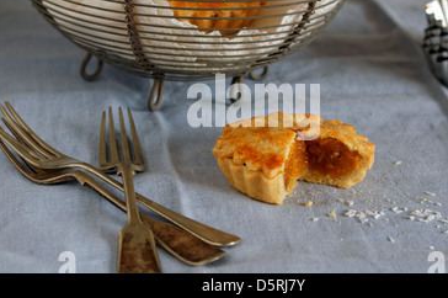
Q1. what length is the bitten fruit tart seen at (291, 154)
Answer in a sentence.
A1. The span of the bitten fruit tart seen at (291, 154) along its longest direction is 3.1 inches.

Q2. What's the 3D distance the fork tine seen at (136, 140) to the second silver fork seen at (134, 227)? Answer in a sentence.
A2. The actual distance between the fork tine seen at (136, 140) and the second silver fork seen at (134, 227) is close to 3.3 inches.

Q3. What distance separates the fork seen at (65, 161) from the camera? Answer in a sentence.
A3. The distance between the lens and the fork seen at (65, 161) is 18.9 inches.

